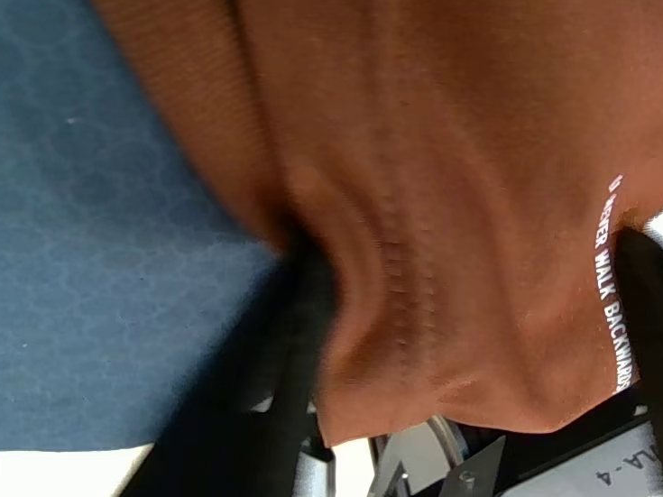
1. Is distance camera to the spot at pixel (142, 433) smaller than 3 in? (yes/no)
No
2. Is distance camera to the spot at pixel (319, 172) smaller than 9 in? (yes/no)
Yes
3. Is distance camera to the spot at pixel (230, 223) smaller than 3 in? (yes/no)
No
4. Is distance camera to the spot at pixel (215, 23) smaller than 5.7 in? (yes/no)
Yes
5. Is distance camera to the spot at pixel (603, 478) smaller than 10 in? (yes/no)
No
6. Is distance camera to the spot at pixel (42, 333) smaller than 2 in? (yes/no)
No
